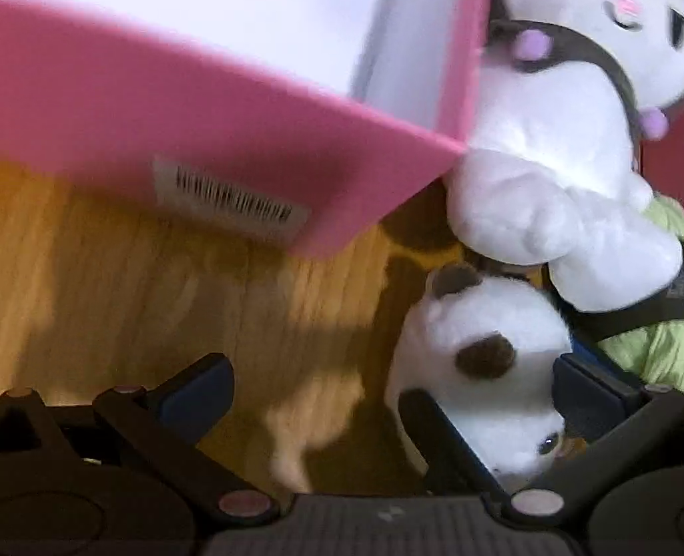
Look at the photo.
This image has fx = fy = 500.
1. I want to know how far the spot at pixel (78, 377) is from the camera.
6.7 in
2. the camera and the spot at pixel (33, 105) less than 4 in apart?
no
3. Next: the spot at pixel (680, 376) or the spot at pixel (182, 408), which is closer to the camera?
the spot at pixel (182, 408)
4. Which is more close to camera, the spot at pixel (303, 535) or the spot at pixel (39, 92)?
the spot at pixel (303, 535)
